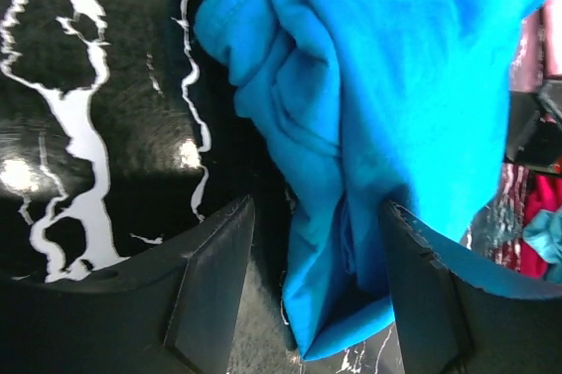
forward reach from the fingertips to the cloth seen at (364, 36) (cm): 3.3
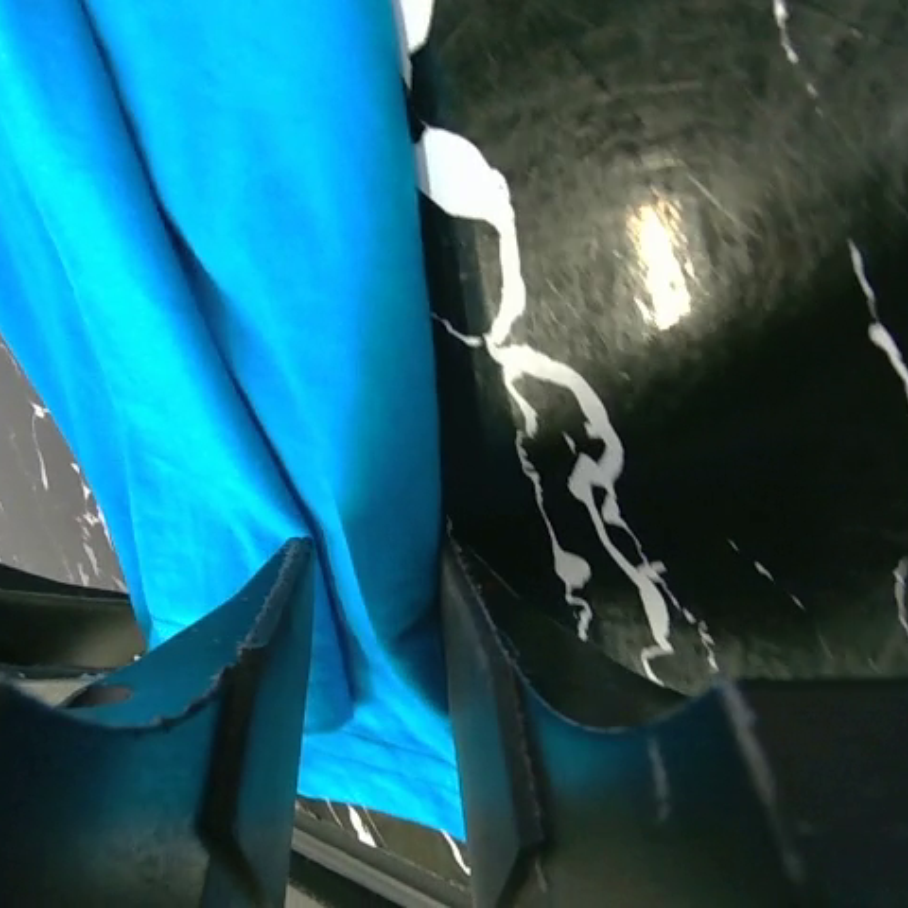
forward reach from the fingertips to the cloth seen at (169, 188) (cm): 5.0
